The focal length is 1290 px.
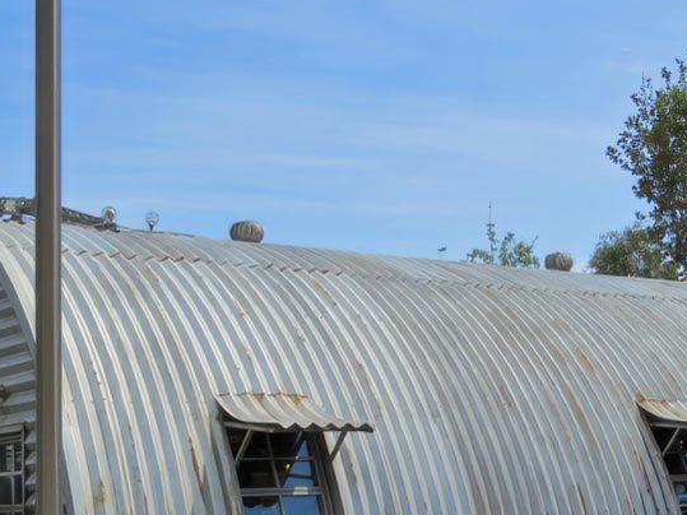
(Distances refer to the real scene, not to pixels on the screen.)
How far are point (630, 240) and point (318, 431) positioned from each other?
36.6m

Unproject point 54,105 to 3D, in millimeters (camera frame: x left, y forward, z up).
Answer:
(1928, 8544, 1013)

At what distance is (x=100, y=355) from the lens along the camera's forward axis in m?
12.9

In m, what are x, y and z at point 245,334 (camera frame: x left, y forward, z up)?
(1.10, 14.31, -0.86)

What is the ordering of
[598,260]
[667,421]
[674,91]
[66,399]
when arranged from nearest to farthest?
1. [66,399]
2. [667,421]
3. [674,91]
4. [598,260]

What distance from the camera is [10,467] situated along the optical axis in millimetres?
14232

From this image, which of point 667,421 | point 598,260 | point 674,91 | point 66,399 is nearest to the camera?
point 66,399

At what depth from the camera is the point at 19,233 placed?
1476 centimetres

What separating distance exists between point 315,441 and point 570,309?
6261mm

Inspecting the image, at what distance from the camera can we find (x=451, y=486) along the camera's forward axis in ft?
47.0

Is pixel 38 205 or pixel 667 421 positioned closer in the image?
pixel 38 205

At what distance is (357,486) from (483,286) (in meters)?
5.55

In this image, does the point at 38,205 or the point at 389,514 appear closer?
the point at 38,205

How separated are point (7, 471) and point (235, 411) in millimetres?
3094

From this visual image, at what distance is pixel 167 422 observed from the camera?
12.8 metres

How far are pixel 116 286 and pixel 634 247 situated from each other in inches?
1417

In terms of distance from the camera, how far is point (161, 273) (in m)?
14.8

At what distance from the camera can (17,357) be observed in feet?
45.8

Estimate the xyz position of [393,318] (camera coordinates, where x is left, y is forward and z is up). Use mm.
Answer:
(-616, 16042, -758)

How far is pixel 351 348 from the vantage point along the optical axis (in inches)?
588

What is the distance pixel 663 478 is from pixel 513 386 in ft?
7.60

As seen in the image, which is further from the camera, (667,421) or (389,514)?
(667,421)

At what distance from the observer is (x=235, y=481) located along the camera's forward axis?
1286cm
